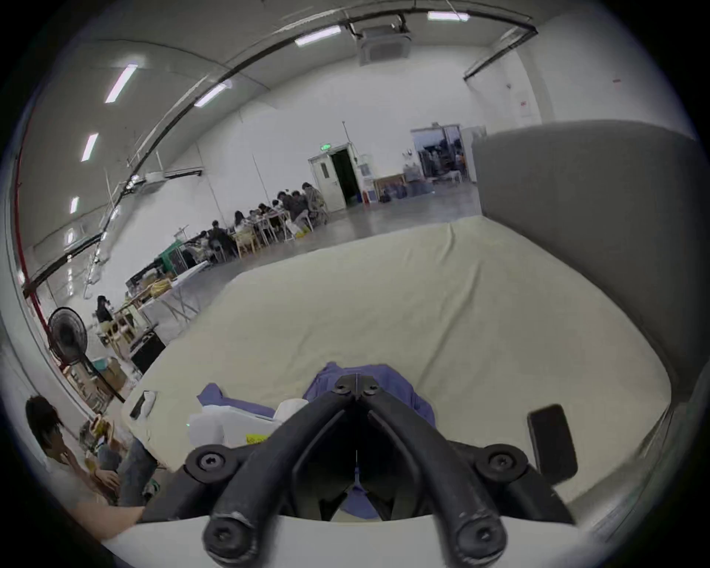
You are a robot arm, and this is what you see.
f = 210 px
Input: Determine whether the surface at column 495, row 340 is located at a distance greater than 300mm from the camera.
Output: Yes
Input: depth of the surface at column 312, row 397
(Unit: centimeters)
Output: 43.3cm
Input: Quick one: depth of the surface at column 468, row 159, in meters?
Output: 5.261m
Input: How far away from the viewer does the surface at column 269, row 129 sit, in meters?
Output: 5.568m
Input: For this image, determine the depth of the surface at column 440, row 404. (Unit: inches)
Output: 13.1in
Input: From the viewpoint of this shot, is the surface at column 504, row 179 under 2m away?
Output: Yes
